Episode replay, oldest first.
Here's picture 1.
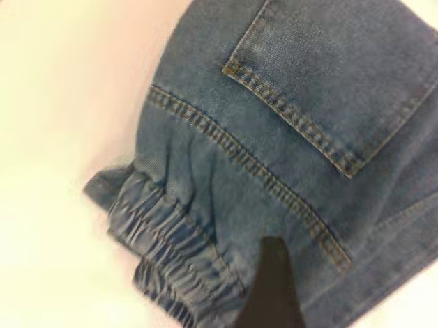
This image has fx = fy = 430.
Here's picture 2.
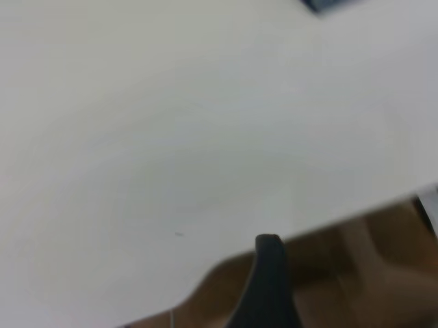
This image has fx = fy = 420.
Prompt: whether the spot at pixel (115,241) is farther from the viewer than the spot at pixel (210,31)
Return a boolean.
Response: False

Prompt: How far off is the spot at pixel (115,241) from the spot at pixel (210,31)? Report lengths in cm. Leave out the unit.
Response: 23.4

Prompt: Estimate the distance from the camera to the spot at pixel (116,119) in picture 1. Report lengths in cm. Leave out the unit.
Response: 29.6

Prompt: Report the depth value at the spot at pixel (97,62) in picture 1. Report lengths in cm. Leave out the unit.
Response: 29.8

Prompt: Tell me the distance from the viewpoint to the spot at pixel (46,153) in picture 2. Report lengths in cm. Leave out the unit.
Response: 40.5

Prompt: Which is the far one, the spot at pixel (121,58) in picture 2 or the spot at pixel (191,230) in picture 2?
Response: spot at pixel (121,58) in picture 2

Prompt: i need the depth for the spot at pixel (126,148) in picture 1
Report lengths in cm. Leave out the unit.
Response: 29.5

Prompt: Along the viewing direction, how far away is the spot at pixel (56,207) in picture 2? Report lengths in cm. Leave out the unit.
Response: 38.7

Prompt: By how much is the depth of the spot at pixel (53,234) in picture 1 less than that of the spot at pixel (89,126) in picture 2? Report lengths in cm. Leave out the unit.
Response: 10.9

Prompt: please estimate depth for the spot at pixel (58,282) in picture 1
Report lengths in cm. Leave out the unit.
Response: 30.3

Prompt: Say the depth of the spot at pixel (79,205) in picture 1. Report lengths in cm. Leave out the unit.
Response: 30.0

